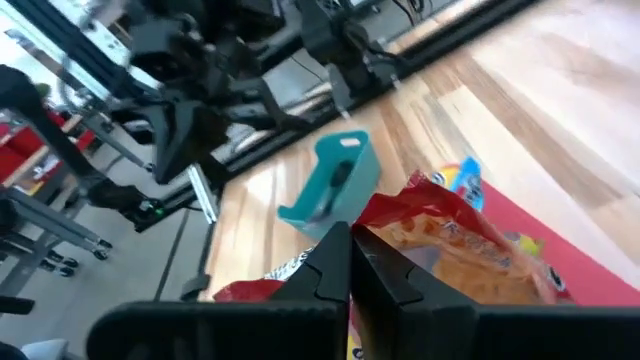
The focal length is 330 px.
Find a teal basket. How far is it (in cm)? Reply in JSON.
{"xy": [341, 146], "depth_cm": 49.2}
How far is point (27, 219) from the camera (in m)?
2.82
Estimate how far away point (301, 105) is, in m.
0.75
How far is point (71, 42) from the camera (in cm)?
51.6
